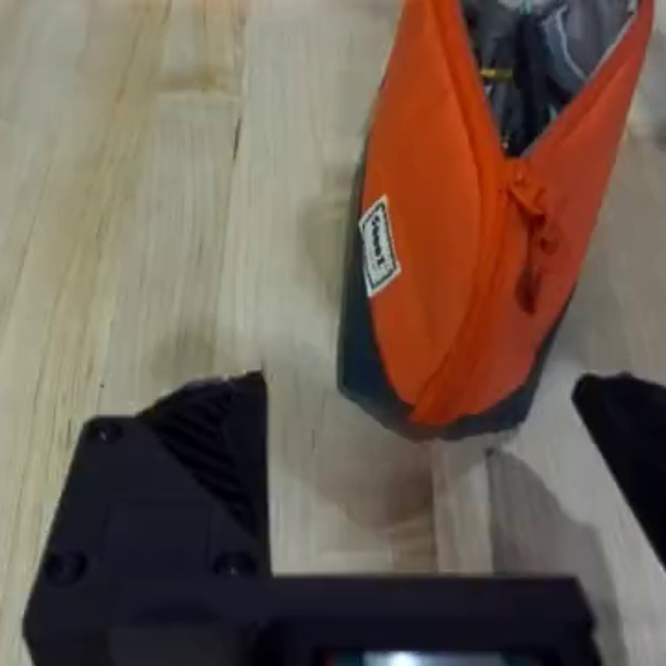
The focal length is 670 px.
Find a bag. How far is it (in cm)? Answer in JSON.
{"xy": [494, 132], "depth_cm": 22.1}
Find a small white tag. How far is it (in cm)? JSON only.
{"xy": [380, 258], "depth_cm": 26.6}
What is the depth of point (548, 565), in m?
0.252
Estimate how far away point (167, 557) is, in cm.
10.8
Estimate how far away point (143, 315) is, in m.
0.298
